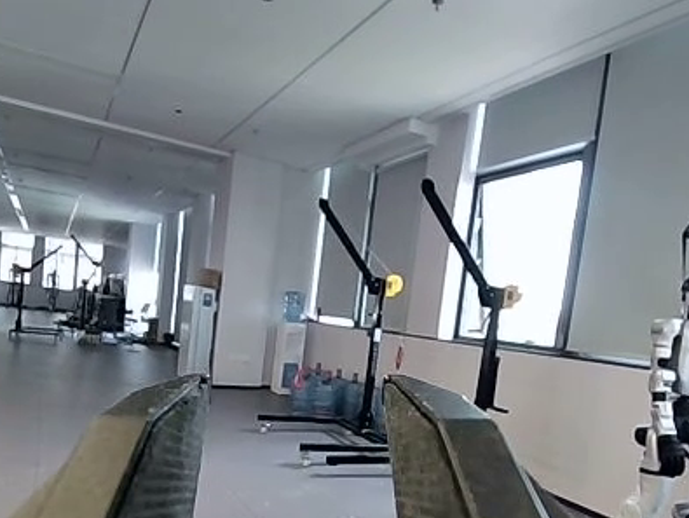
**Question:** Say the depth of pixel (466, 496). I need it in m. Number only.
**Answer:** 0.062

**Question:** distance camera pixel (489, 436)
I need it in m. Number only.
**Answer:** 0.071

**Question:** What depth would a depth sensor at the camera report for pixel (658, 388)? I need it in m. Number only.
**Answer:** 1.888

**Question:** Given pixel (649, 466) and pixel (539, 494), return the one closer to the camera.
**Answer:** pixel (539, 494)

**Question:** What's the range from the camera to pixel (449, 400)? I need it in m. Number only.
**Answer:** 0.080

**Question:** Checking: how far is pixel (145, 433) from pixel (449, 400)? I need it in m. Number only.
**Answer:** 0.045

**Question:** Estimate how far from the lens pixel (145, 433) is. I need it in m. Number only.
**Answer:** 0.067

